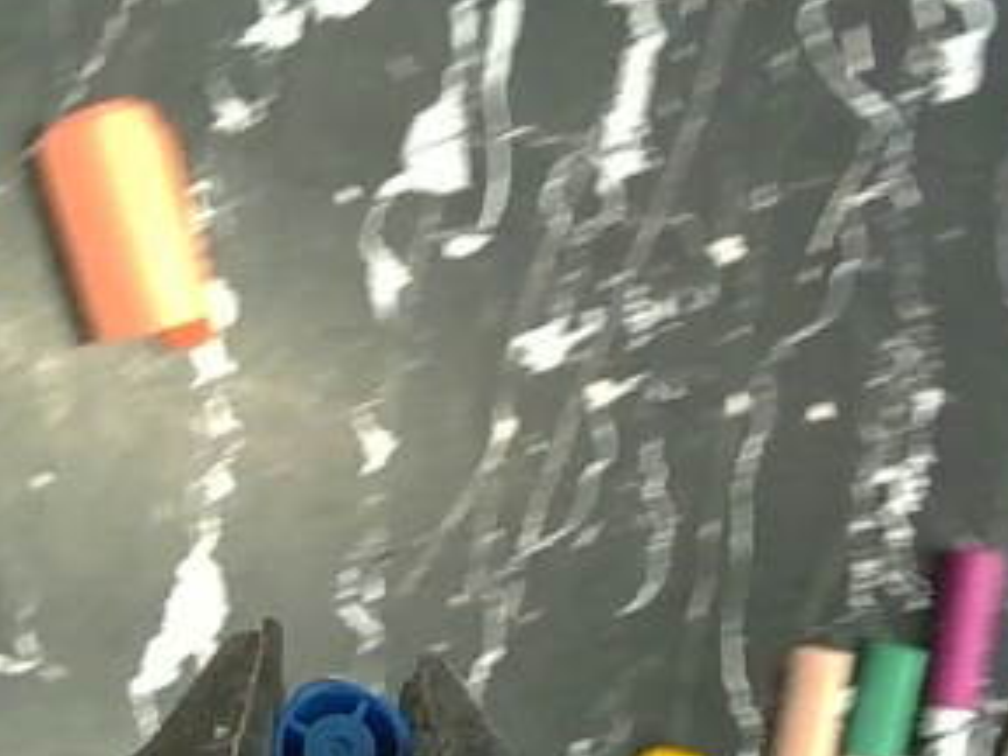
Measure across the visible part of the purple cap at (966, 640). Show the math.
Actual size ≈ 4.2 cm
Edge pixels: (962, 710), (972, 546)
Size in the image = sqrt((972 - 962)^2 + (710 - 546)^2) = 164 px
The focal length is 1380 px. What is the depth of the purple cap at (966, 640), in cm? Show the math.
Depth = focal length * actual size / size in the image = 1380 * 4.2 / 164 = 35.3 cm
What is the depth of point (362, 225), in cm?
27.8
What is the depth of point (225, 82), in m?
0.263
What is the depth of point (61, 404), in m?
0.253
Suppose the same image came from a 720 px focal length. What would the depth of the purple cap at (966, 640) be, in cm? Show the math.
Depth = focal length * actual size / size in the image = 720 * 4.2 / 164 = 18.4 cm
